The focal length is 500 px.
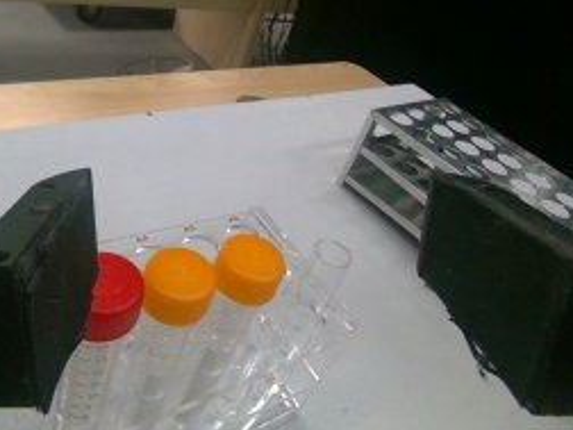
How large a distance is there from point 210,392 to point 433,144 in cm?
26.6

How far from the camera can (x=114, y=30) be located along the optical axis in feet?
7.01

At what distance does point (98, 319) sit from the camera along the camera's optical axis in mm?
112

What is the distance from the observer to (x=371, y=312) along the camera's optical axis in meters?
0.33

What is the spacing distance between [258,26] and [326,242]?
71.51 inches

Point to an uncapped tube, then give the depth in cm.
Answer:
[328, 265], 18.9 cm

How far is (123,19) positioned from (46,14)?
1.201 feet

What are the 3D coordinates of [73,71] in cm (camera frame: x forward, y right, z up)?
(175.3, -80.2, 54.3)

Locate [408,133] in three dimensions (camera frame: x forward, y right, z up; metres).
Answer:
(0.377, 0.087, 0.060)

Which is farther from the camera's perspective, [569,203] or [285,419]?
[569,203]

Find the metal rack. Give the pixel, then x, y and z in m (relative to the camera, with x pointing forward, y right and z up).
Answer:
(501, 167), at (0.380, 0.151, 0.035)

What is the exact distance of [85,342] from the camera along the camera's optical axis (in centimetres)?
11.8

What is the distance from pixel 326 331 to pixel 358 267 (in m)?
0.15

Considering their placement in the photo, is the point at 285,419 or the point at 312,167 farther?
the point at 312,167

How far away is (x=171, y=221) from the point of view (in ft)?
1.08

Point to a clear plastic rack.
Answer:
(228, 376)

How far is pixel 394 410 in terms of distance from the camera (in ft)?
0.92

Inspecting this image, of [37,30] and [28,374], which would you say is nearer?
[28,374]

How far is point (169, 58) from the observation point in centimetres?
208.9

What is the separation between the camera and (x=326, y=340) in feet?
0.69
